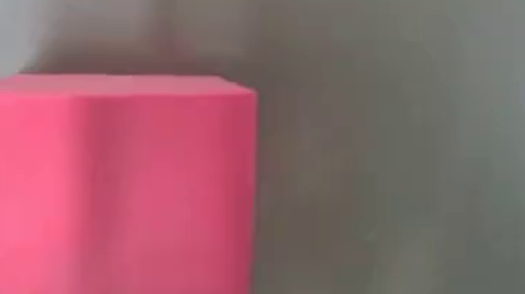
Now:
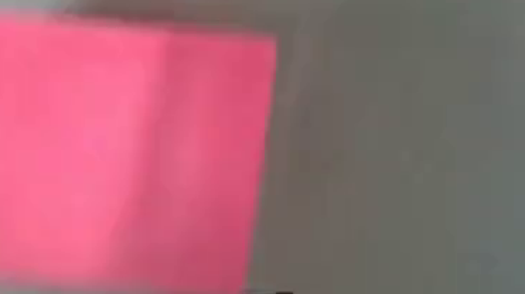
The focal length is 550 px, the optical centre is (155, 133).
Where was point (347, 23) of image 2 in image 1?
out of view
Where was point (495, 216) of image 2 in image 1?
out of view
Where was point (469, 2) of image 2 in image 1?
out of view
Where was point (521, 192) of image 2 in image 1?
out of view
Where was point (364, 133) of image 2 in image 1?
out of view
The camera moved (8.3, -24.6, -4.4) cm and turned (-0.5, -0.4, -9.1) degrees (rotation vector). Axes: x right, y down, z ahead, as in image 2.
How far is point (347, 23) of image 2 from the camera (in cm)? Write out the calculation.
Match in image 1: out of view, so can't triangulate
Depth by eye ≈ 17.2 cm
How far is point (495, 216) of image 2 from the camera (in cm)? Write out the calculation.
Match in image 1: out of view, so can't triangulate
Depth by eye ≈ 18.4 cm
